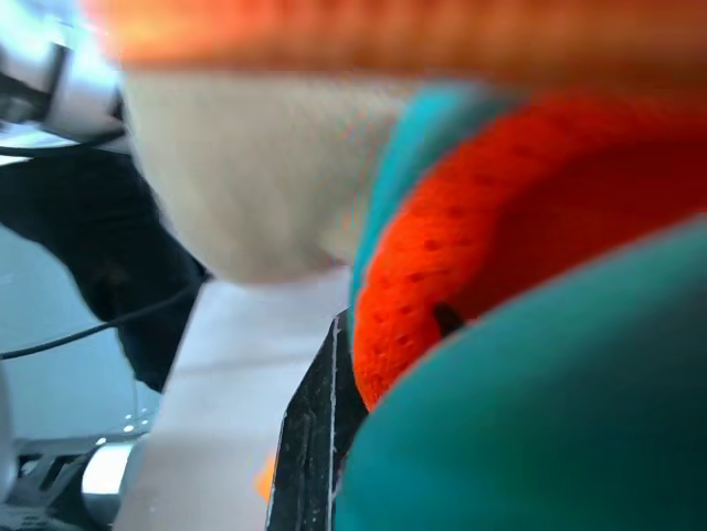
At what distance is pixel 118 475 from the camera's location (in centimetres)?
33.6

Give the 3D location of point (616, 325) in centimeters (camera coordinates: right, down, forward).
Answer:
(3.9, 0.9, 6.3)

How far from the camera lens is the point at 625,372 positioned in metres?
0.062

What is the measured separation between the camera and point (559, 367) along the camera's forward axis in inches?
2.49

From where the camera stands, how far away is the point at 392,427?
0.065 m

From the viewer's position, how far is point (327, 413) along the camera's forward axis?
68mm

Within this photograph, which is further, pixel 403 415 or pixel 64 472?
pixel 64 472

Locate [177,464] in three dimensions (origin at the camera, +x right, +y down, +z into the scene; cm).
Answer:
(-10.8, 12.7, 27.5)

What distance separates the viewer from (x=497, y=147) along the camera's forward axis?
2.67 inches

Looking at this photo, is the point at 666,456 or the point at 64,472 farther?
the point at 64,472

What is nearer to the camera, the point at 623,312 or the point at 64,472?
the point at 623,312

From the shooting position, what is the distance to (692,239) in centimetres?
6.1

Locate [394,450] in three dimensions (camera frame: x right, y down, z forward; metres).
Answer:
(0.007, 0.027, 0.063)

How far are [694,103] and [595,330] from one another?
0.041m

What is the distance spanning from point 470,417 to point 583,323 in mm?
22

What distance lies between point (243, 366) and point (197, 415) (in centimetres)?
4.5

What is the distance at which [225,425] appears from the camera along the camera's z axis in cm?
29.0

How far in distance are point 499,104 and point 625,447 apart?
0.052 meters

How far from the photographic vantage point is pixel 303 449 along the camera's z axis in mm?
67

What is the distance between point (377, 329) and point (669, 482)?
0.150 ft
